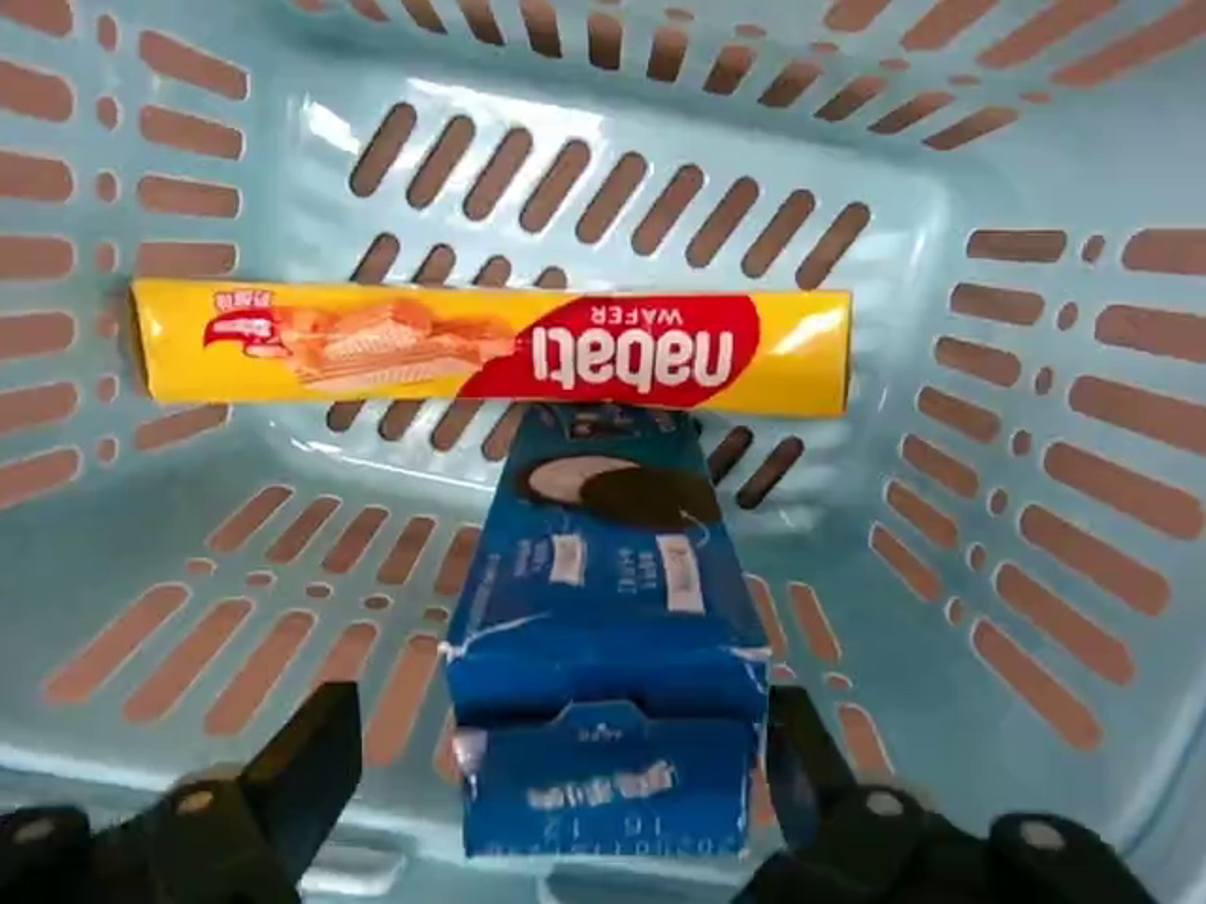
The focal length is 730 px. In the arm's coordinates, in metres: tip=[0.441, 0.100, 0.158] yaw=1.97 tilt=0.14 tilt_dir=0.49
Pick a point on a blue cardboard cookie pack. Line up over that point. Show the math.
Blue cardboard cookie pack: pixel (607, 660)
Going straight down, the gripper lands at: (567, 699)
Error right in the picture ≈ 0.009 m
Error up in the picture ≈ 0.020 m
Picture right, in the arm's axes = (cos(yaw), sin(yaw)) = (cos(1.97), sin(1.97)) = (-0.389, 0.921)
Picture up, in the arm's axes = (-sin(yaw), cos(yaw)) = (-0.921, -0.389)
Move = error right * picture right + error up * picture up = 0.009 * (-0.389, 0.921) + 0.020 * (-0.921, -0.389) = (-0.022, 0.001) m
Target = tip + move = (0.441, 0.100) + (-0.022, 0.001) = (0.419, 0.101) m
Distance to move = sqrt((-0.022)^2 + 0.001^2) = 0.022 m
Lined up to begin with (within 0.02 m)? 0.022 >= 0.02, so no
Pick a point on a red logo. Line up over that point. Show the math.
Red logo: pixel (632, 355)
Going straight down, the gripper lands at: (567, 699)
Error right in the picture ≈ 0.015 m
Error up in the picture ≈ 0.066 m
Picture right, in the arm's axes = (cos(yaw), sin(yaw)) = (cos(1.97), sin(1.97)) = (-0.389, 0.921)
Picture up, in the arm's axes = (-sin(yaw), cos(yaw)) = (-0.921, -0.389)
Move = error right * picture right + error up * picture up = 0.015 * (-0.389, 0.921) + 0.066 * (-0.921, -0.389) = (-0.067, -0.012) m
Target = tip + move = (0.441, 0.100) + (-0.067, -0.012) = (0.374, 0.088) m
Distance to move = sqrt((-0.067)^2 + (-0.012)^2) = 0.068 m
Lined up to begin with (within 0.02 m)? 0.068 >= 0.02, so no
